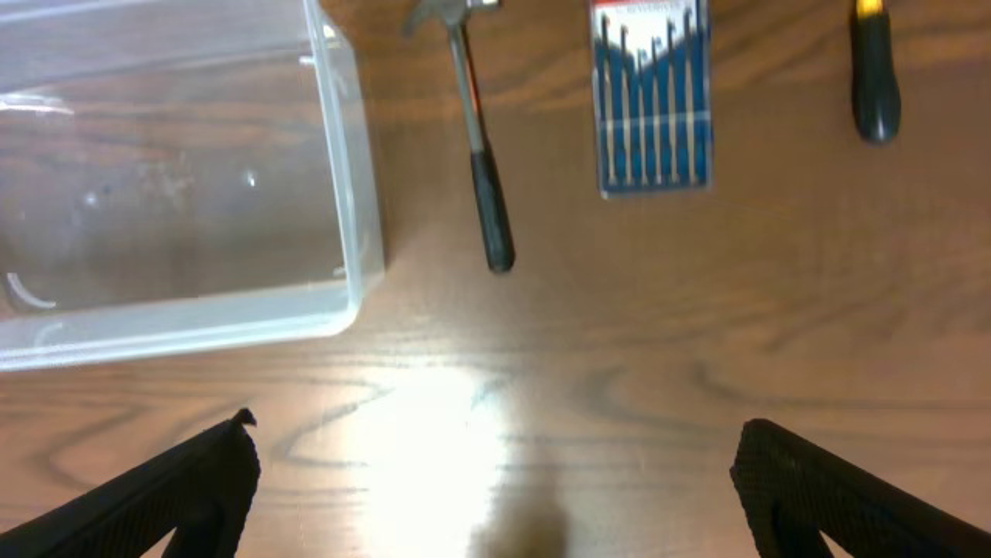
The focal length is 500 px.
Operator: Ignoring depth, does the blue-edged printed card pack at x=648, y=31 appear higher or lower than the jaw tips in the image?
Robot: Higher
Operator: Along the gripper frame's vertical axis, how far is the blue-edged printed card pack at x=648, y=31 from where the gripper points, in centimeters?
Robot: Up 8.1 centimeters
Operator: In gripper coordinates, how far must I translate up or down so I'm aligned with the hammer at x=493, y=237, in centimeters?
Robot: Down 4.6 centimeters
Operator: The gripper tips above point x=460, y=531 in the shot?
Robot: Yes
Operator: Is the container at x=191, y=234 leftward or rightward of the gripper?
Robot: Left
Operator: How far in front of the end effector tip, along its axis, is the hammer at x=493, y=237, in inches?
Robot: ~9.8 inches
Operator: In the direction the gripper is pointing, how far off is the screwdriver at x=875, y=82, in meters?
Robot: ~0.255 meters
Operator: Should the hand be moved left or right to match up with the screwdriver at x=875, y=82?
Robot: Right
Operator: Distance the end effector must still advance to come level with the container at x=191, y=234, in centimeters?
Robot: ~26.0 centimeters
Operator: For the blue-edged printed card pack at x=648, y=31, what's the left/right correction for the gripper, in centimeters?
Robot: Right 9.8 centimeters
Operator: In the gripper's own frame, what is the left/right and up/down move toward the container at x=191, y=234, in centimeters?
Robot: Left 21.4 centimeters / down 4.8 centimeters
